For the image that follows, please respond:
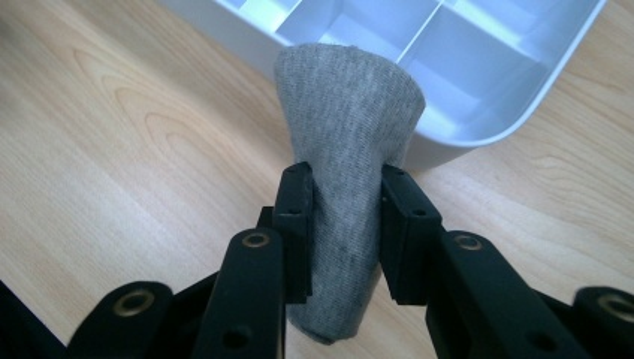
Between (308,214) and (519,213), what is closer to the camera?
(308,214)

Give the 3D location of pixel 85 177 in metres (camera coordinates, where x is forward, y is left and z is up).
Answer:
(0.217, 0.155, 0.001)

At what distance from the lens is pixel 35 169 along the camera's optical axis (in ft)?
0.718

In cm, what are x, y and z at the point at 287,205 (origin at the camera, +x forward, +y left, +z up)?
(7.8, 0.7, -0.6)

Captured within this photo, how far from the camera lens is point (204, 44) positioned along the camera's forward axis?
0.232 m

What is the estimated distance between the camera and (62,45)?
23.4cm

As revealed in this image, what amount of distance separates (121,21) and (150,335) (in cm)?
26.0

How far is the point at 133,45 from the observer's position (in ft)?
0.764

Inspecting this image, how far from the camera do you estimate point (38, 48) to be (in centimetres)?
23.4

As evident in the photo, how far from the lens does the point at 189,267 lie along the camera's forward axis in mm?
206

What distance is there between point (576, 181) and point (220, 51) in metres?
0.257

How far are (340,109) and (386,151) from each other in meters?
0.020

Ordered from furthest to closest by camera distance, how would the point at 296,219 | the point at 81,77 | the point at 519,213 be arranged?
1. the point at 81,77
2. the point at 519,213
3. the point at 296,219

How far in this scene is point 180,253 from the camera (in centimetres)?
20.8

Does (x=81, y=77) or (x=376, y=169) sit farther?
(x=81, y=77)

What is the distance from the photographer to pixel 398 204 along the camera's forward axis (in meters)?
0.080

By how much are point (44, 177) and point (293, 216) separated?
0.753 feet

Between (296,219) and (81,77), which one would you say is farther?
(81,77)

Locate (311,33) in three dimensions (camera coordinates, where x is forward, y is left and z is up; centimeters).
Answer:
(21.1, 0.3, 9.5)

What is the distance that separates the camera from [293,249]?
76 mm

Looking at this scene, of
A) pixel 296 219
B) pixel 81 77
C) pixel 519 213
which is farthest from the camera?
pixel 81 77

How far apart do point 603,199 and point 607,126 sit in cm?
5.1

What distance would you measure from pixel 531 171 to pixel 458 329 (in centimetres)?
19.3
